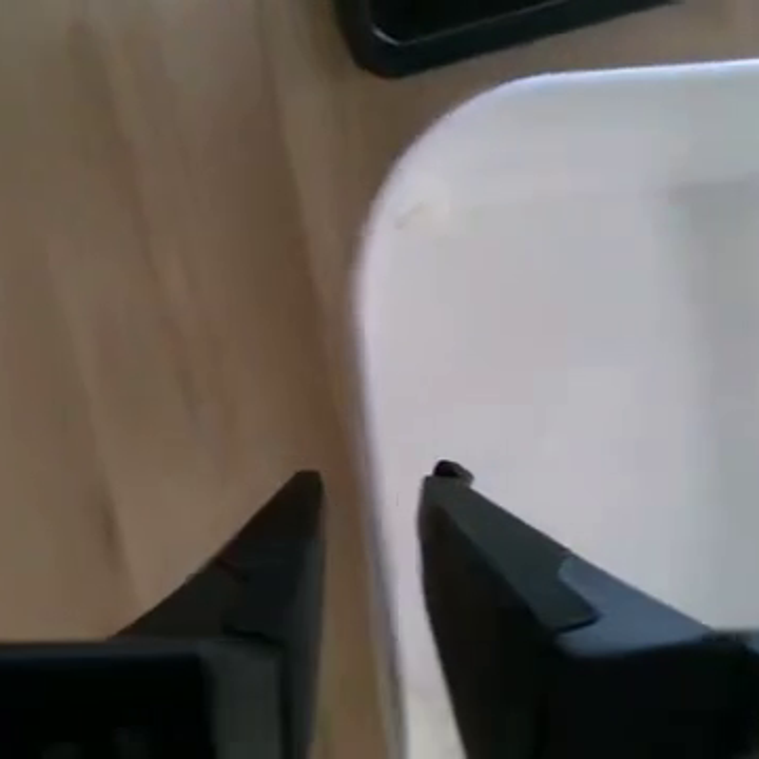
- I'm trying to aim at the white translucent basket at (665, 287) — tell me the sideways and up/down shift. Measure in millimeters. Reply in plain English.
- Needs 87 millimeters right and 14 millimeters up to point at the white translucent basket at (665, 287).
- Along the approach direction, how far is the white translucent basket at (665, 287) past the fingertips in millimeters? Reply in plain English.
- 89 millimeters from the fingertips.
